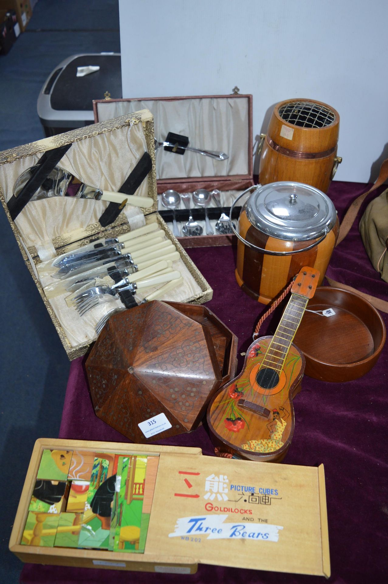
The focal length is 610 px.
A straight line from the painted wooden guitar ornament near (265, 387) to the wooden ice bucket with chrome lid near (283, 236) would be 0.20 meters long.
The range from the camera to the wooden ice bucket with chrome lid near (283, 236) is 0.79 meters.
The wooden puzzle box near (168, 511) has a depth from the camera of 0.68 meters.
